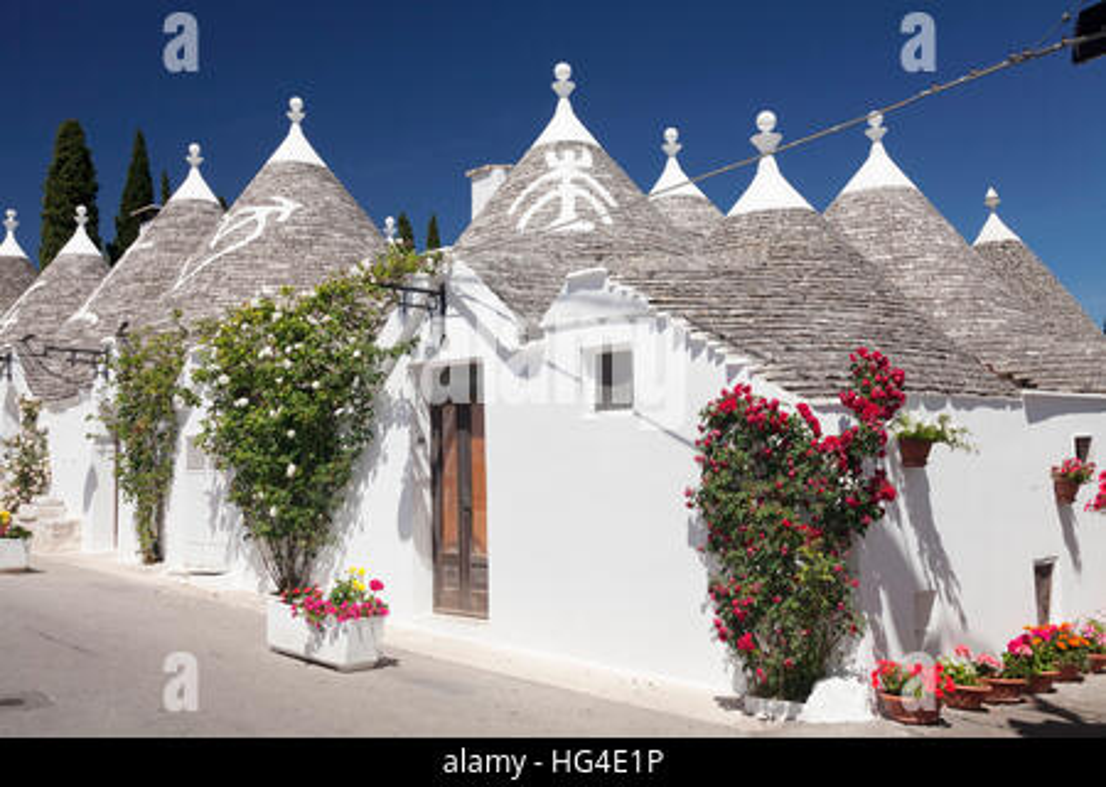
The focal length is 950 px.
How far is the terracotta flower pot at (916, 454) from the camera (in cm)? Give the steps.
Opposite edges: (898, 446), (932, 446)
Physical span ≈ 29.4 cm
Apparent span = 932 - 898 = 34 px
Distance from the camera = focal length * physical span / apparent span = 950 * 29.4 / 34 = 821.5 cm
